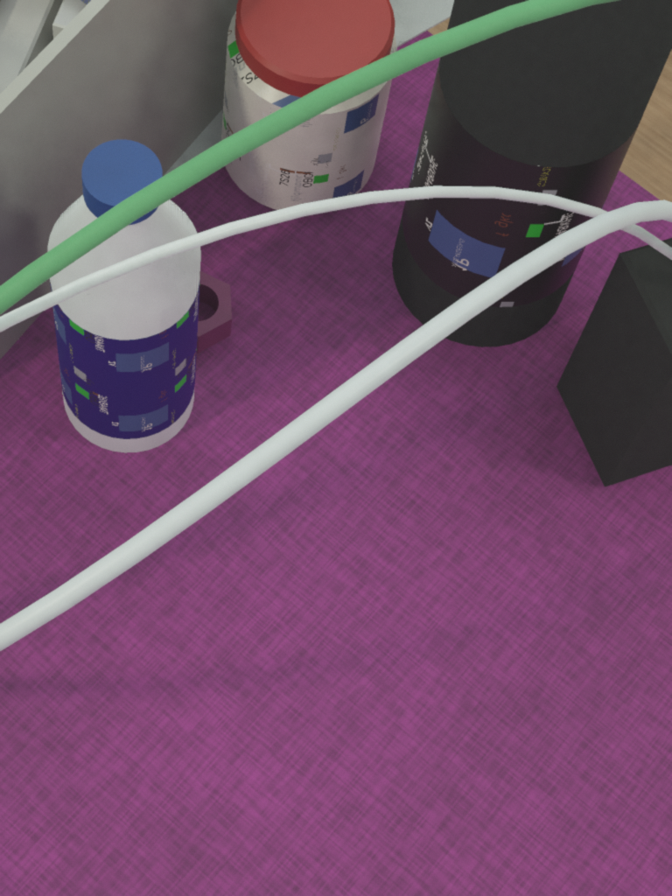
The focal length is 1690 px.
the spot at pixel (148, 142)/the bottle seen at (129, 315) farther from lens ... The spot at pixel (148, 142)
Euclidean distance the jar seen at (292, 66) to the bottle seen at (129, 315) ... 15.6 cm
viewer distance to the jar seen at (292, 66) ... 75.2 cm
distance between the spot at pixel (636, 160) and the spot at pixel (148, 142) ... 97.3 cm
